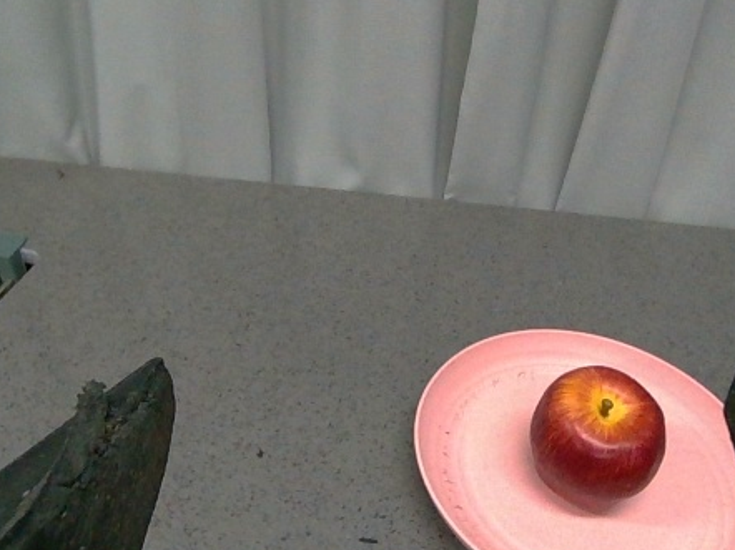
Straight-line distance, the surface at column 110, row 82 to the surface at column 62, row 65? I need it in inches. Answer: 2.5 inches
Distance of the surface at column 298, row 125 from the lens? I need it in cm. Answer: 73.9 centimeters
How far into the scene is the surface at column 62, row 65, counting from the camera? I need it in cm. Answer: 74.3 centimeters
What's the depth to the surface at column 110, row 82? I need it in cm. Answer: 73.1 centimeters
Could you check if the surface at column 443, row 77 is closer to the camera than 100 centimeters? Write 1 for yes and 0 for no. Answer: 1
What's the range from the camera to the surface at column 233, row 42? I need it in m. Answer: 0.685 meters
